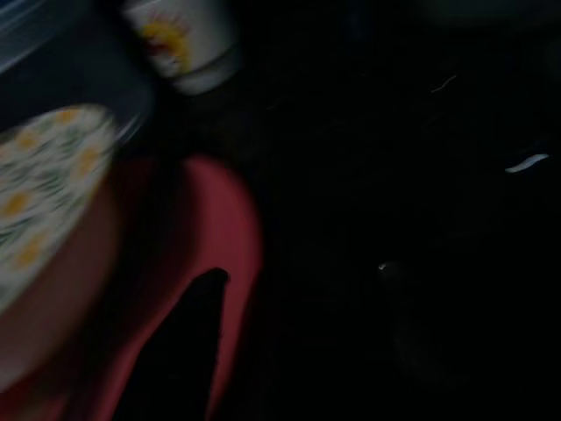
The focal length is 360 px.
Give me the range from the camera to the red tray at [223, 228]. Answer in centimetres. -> I'd estimate 17.5 centimetres.
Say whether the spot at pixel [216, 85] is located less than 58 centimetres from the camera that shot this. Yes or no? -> yes
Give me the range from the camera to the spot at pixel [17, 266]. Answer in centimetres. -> Looks like 14.0 centimetres.
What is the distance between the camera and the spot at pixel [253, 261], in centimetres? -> About 15.5 centimetres.
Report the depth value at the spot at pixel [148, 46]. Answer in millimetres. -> Estimated at 297 millimetres.
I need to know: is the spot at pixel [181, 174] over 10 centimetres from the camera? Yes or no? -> yes
